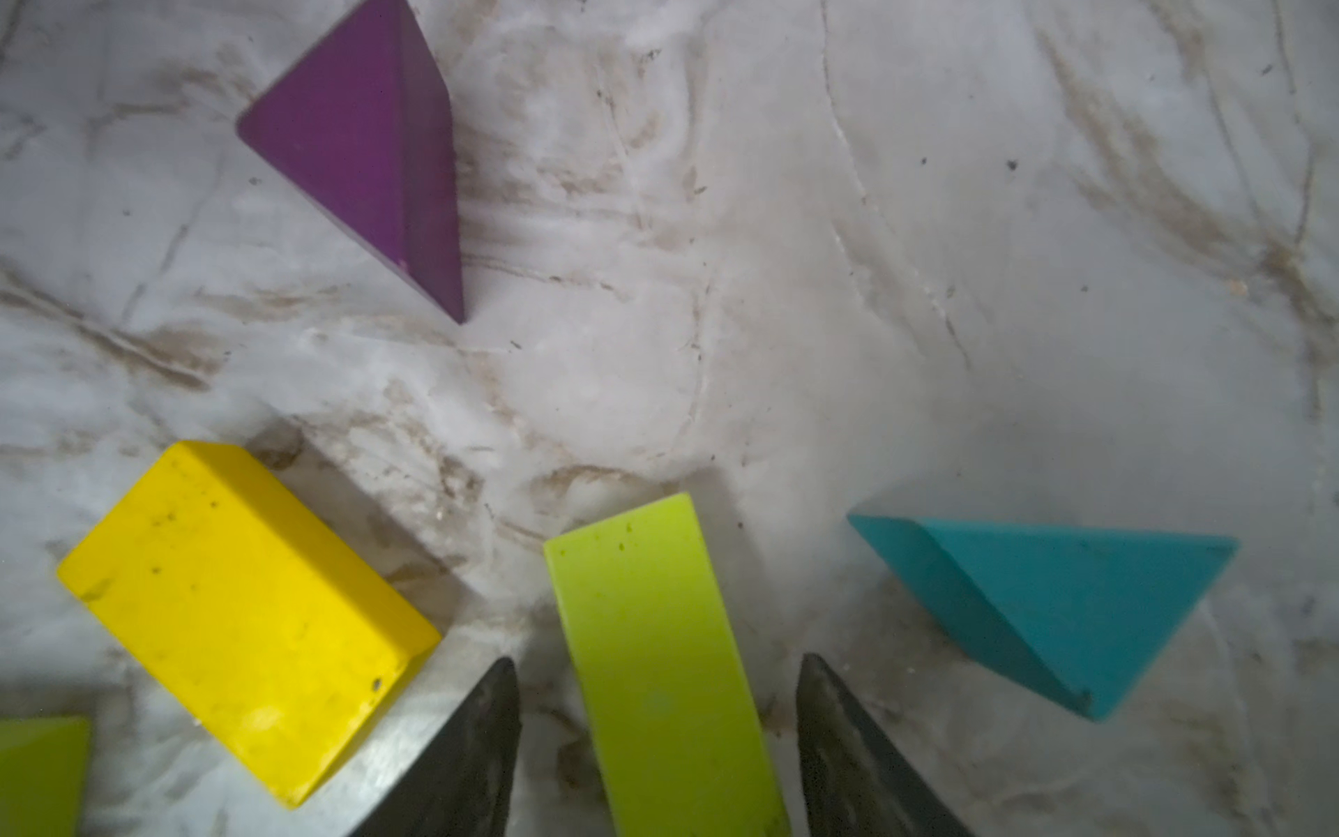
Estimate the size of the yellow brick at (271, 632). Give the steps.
Actual span ≈ 6.0 cm
Endpoints: (125, 495), (370, 726)
Span in the image = √((370 - 125)² + (726 - 495)²) = 337 px
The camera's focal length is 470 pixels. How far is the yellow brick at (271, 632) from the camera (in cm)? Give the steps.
Depth = focal length · actual span / span in the image = 470 · 6.0 / 337 = 8.4 cm
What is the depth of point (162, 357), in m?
0.105
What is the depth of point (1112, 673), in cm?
7.7
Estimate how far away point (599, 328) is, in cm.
11.0
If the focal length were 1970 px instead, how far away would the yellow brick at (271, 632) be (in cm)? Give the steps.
Depth = focal length · actual span / span in the image = 1970 · 6.0 / 337 = 35.1 cm
